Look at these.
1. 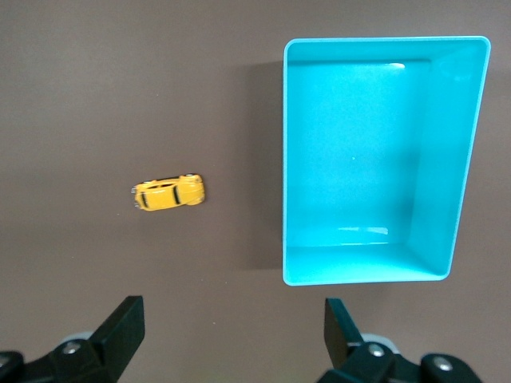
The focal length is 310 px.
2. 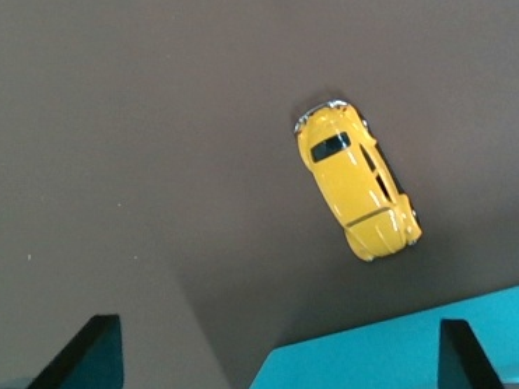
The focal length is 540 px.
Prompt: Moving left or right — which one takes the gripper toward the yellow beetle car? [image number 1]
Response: Left.

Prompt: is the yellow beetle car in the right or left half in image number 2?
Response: Right.

